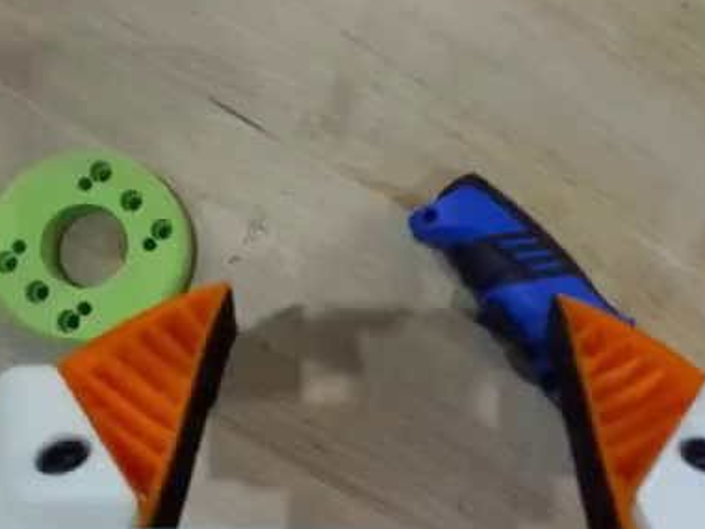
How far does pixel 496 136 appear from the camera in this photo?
362 millimetres

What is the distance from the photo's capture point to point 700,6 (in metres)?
0.381

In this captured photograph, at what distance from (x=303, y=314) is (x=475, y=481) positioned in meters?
0.120

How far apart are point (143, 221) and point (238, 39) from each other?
0.111 metres

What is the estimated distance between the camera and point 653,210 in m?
0.362

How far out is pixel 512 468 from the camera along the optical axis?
0.338 m

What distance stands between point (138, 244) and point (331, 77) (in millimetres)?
132

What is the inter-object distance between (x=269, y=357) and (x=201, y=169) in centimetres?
10.1

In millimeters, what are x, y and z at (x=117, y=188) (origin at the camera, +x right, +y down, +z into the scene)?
(-111, -36, 326)

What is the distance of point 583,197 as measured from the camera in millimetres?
360

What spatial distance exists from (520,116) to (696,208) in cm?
10.9

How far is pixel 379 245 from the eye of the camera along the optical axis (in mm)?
349

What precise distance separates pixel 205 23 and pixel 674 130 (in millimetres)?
260

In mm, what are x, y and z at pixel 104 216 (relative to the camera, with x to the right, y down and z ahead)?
(-122, -24, 340)

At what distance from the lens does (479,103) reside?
36.4cm

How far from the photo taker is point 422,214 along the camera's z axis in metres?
0.326

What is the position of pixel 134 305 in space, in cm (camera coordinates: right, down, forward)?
(-10.1, 1.9, 31.9)

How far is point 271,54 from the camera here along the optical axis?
359 mm
